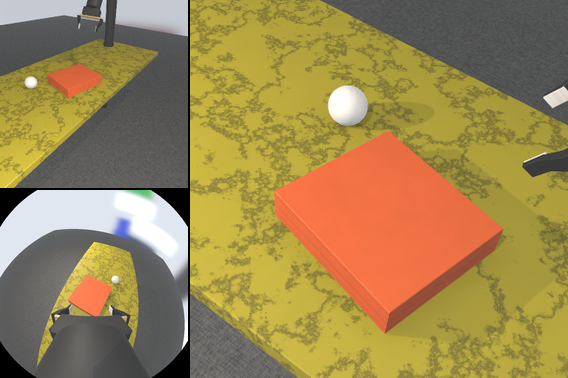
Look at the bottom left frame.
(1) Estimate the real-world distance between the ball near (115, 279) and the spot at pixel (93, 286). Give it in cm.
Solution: 15.7
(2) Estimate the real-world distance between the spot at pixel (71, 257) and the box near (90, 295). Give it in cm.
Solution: 155.4
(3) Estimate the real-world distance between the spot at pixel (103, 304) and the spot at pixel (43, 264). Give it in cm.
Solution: 188.1
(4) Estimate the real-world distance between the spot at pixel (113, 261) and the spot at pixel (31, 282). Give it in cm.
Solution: 171.9
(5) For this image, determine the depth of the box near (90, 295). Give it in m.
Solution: 0.373
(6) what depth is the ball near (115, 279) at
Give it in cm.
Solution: 44.9
